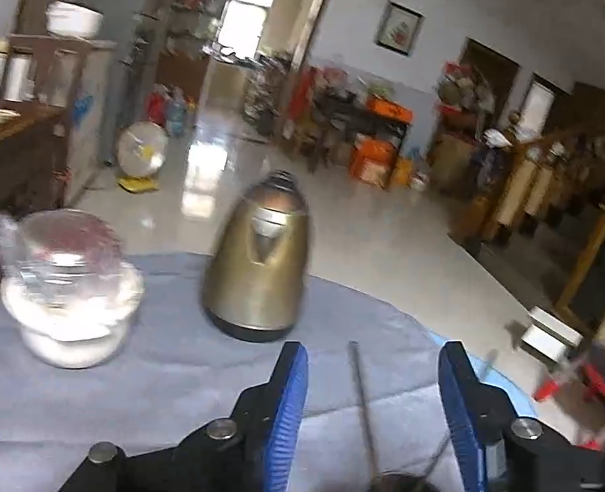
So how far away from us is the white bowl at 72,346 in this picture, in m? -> It's 0.405 m away.
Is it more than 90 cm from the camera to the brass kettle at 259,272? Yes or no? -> no
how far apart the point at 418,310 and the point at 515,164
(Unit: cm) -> Roughly 163.7 cm in a straight line.
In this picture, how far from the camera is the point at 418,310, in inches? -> Somewhere near 81.2 in.
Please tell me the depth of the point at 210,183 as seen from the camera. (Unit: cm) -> The camera is 296.5 cm from the point at 210,183.
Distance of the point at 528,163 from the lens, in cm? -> It's about 284.8 cm away.
